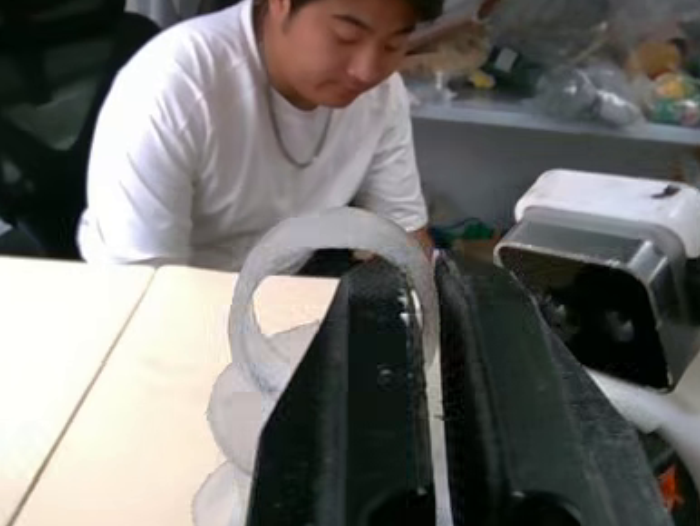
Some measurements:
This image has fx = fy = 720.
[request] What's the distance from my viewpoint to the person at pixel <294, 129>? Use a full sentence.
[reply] Along the camera's viewing axis, the person at pixel <294, 129> is 35.1 in out.
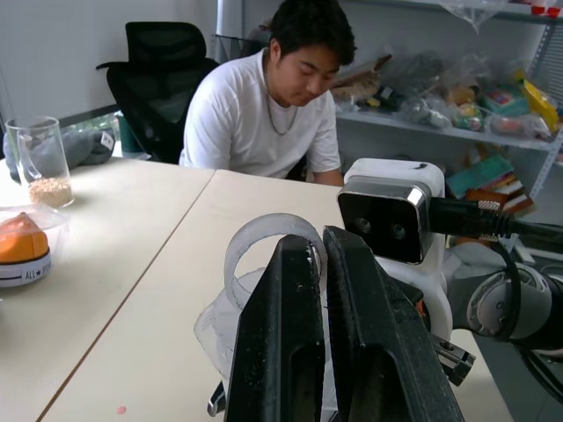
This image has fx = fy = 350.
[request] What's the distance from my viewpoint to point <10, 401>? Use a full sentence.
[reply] Along the camera's viewing axis, point <10, 401> is 10.4 in out.
